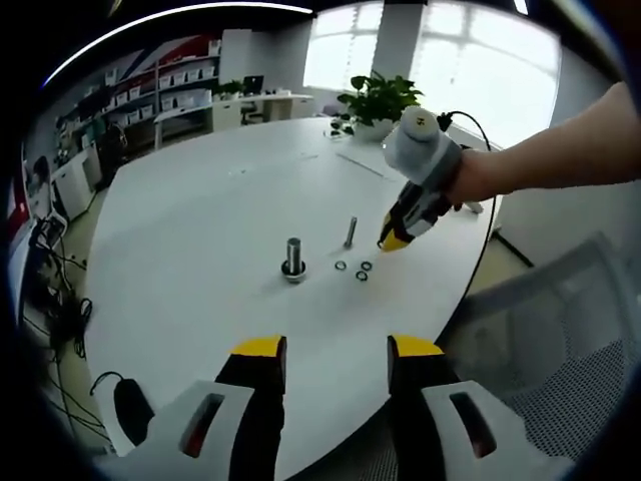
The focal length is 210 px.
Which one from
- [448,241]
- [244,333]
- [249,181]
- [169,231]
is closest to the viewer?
[244,333]

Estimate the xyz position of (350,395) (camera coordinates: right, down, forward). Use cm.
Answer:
(1.7, 17.0, 19.5)

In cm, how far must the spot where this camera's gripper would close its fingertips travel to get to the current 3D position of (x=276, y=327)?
15.0

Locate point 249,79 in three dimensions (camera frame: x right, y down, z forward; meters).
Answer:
(-1.476, -2.854, 2.640)

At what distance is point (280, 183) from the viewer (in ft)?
1.64

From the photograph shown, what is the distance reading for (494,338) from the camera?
0.21 metres

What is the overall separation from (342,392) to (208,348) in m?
0.17

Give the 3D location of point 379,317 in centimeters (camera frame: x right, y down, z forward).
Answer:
(6.1, 10.0, 27.6)

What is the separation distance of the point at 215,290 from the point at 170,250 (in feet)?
0.46

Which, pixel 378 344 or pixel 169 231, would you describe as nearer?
pixel 378 344

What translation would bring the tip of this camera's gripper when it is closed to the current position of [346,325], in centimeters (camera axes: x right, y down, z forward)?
(1.7, 5.5, 13.8)

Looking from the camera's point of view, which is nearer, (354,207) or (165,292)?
(165,292)

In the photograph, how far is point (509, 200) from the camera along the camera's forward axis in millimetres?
1775

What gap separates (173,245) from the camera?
1.017ft

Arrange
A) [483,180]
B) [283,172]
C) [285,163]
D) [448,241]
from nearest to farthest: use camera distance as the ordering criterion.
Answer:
1. [483,180]
2. [448,241]
3. [283,172]
4. [285,163]

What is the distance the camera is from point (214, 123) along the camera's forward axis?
7.173ft

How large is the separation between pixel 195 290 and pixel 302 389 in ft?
0.67

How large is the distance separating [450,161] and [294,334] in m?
0.26

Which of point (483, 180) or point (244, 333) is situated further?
point (244, 333)

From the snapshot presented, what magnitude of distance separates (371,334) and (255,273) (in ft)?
0.61

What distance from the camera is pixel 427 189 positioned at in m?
0.22

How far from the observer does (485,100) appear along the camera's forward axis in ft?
5.20

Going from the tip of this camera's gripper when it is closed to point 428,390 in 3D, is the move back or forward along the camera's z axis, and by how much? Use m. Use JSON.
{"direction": "back", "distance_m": 0.067}

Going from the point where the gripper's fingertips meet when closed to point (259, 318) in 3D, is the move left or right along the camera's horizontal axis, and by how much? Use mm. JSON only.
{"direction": "left", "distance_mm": 94}

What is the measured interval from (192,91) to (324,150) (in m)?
5.21

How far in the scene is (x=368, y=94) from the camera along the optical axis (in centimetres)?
80.8

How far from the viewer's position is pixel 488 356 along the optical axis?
7.77 inches
